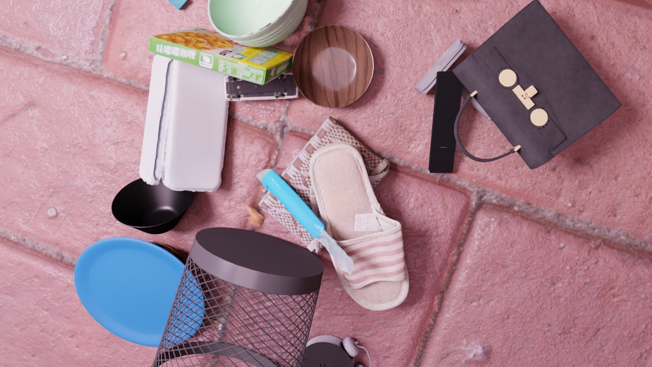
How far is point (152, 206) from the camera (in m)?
0.723
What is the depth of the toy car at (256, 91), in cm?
71.4
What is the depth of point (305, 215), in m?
0.667
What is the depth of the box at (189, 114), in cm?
73.9
